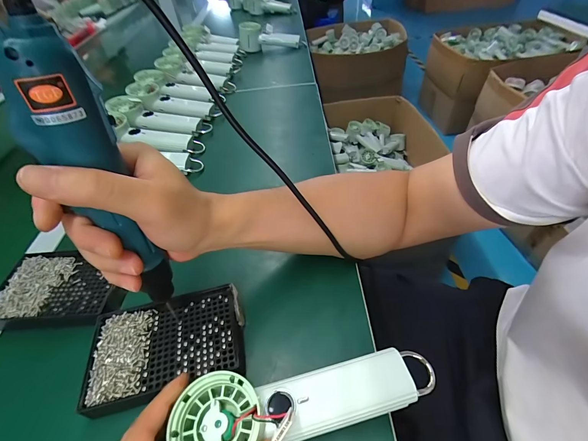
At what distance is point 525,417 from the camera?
0.28 meters

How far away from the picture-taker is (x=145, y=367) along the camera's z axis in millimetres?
271

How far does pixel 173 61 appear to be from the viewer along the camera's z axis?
2.364ft

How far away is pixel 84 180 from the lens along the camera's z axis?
0.16m

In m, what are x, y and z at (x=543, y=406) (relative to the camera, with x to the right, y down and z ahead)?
(0.227, 0.169, 0.270)

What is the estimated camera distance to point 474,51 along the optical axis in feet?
5.48

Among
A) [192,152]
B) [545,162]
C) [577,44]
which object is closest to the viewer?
[545,162]

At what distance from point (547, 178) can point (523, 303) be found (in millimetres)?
124

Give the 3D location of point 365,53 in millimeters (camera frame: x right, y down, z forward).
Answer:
(431, -1001, 1782)

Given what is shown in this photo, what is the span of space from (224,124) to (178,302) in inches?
17.14

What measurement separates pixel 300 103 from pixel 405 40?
165.4 centimetres

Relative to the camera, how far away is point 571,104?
20.6 cm

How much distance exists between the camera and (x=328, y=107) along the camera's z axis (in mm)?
1299

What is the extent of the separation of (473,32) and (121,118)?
2.06 metres

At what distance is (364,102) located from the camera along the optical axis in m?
1.33

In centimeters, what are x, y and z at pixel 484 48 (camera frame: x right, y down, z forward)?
(104.8, -94.4, 163.3)

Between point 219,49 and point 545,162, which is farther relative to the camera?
point 219,49

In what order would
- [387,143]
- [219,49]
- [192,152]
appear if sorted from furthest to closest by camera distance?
[387,143], [219,49], [192,152]

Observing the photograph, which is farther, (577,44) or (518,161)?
(577,44)

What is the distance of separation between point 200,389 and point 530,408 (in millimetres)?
301

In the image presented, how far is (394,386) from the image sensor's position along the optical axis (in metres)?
0.22

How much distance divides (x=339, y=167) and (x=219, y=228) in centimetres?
99.3

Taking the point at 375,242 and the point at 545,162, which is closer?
the point at 545,162
